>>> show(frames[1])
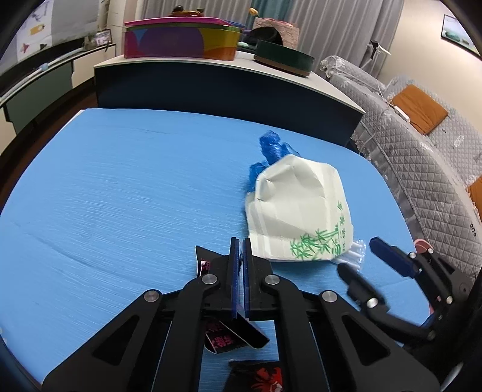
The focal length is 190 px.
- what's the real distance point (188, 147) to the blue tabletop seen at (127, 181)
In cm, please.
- Approximately 9.9 centimetres
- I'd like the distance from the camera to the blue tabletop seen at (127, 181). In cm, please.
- Approximately 18.7 centimetres
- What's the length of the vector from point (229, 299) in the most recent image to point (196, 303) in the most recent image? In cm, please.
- Approximately 1.4 centimetres
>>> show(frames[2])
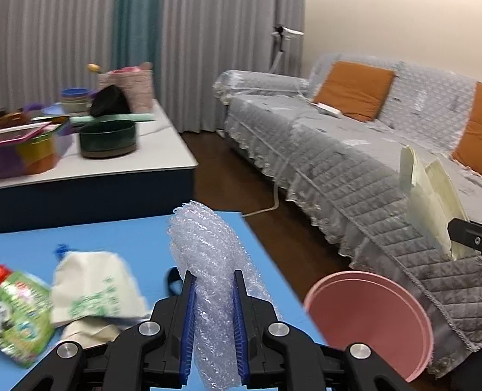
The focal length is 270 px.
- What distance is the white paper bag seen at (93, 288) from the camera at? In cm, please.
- Approximately 25.7 centimetres
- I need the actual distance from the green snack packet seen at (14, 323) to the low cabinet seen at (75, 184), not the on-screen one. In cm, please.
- Approximately 28.8 centimetres
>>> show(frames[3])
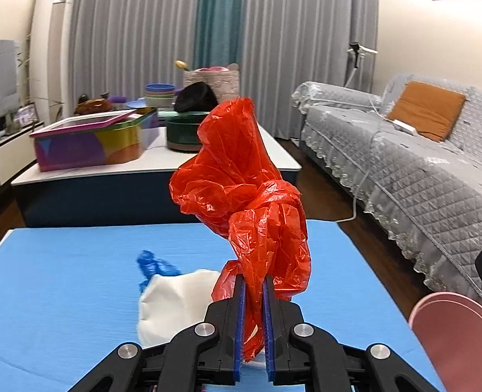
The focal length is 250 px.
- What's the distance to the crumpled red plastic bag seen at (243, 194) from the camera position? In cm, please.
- Approximately 13.5 centimetres
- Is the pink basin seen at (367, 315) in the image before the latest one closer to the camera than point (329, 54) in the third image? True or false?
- True
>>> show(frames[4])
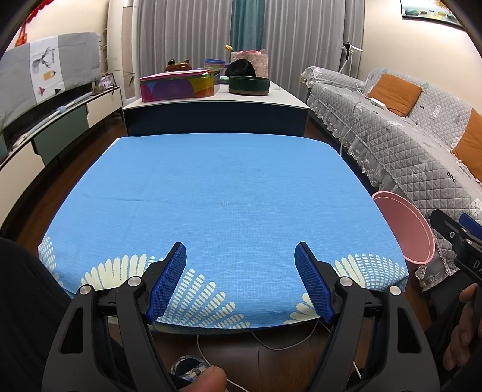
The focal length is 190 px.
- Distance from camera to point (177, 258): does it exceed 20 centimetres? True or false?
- False
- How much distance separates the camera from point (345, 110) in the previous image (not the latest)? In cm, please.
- Approximately 153.3 centimetres
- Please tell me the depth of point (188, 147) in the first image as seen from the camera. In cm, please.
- Approximately 24.7 centimetres
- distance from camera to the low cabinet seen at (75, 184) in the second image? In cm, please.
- Approximately 43.0 centimetres
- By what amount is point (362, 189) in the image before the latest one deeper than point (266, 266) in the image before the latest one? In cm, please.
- Approximately 91.3 centimetres
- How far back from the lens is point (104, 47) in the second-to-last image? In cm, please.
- Approximately 169.8 centimetres
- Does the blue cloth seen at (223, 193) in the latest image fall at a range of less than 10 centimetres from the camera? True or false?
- False
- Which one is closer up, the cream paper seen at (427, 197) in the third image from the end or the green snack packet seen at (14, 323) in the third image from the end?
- The cream paper
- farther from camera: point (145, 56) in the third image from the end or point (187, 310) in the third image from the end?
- Point (145, 56) in the third image from the end
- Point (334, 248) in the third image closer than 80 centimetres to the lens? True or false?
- True
